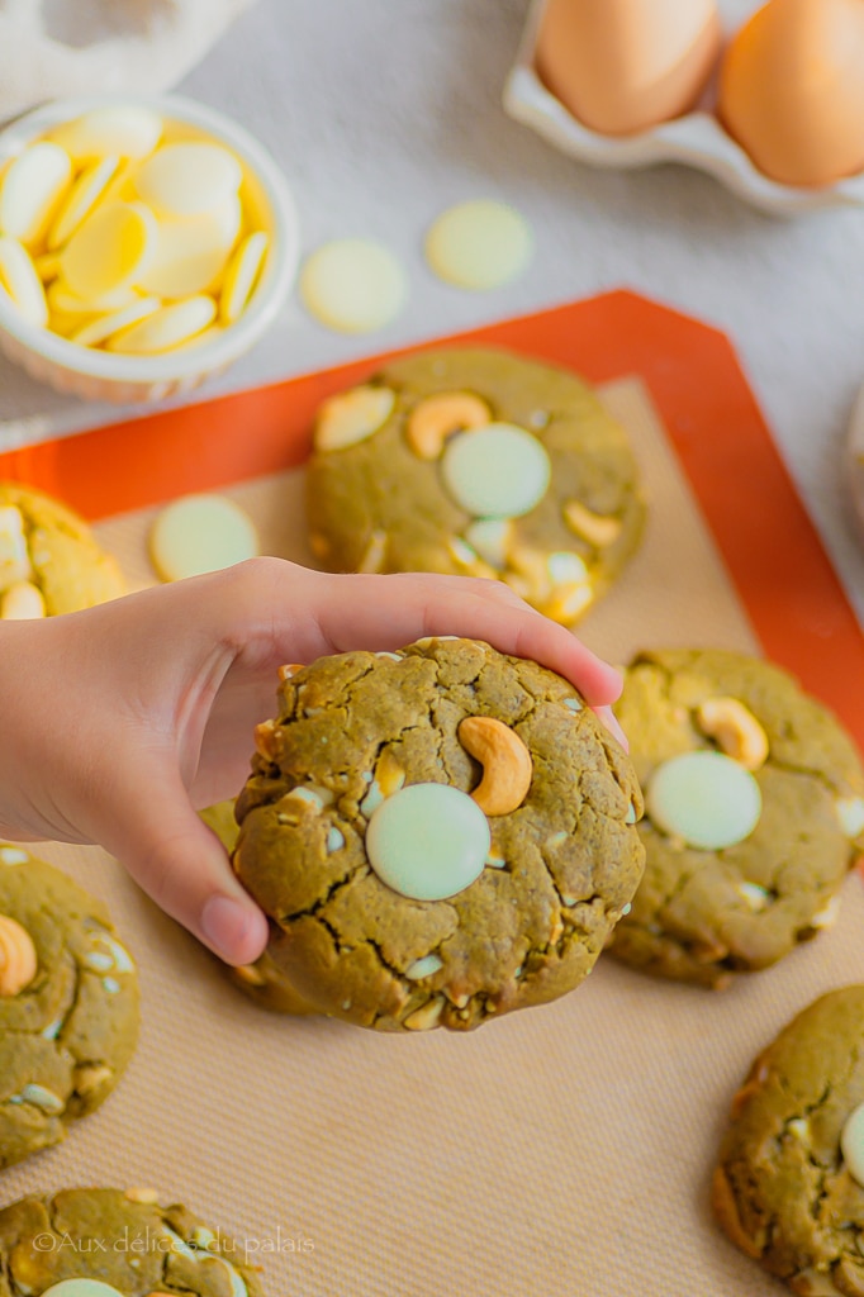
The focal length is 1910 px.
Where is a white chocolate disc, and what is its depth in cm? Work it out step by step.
Location: (428, 841)
Opposite edges: (366, 847), (489, 834)
Size in the image = √((489 − 366)² + (847 − 834)²) = 124 px
Actual size ≈ 2.5 cm
Distance from the camera = focal length × actual size / size in the image = 1910 × 2.5 / 124 = 38.5 cm
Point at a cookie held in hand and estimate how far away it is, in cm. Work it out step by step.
Location: (436, 836)
Opposite edges: (237, 872), (639, 798)
Size in the image = √((639 − 237)² + (872 − 798)²) = 409 px
Actual size ≈ 8.4 cm
Distance from the camera = focal length × actual size / size in the image = 1910 × 8.4 / 409 = 39.2 cm
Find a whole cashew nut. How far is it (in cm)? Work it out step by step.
Location: (497, 763)
Opposite edges: (482, 716), (513, 809)
Size in the image = √((513 − 482)² + (809 − 716)²) = 98 px
Actual size ≈ 2.0 cm
Distance from the camera = focal length × actual size / size in the image = 1910 × 2.0 / 98 = 39.0 cm
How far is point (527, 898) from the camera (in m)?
0.395
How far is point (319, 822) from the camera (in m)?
0.391
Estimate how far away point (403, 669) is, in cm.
40.7
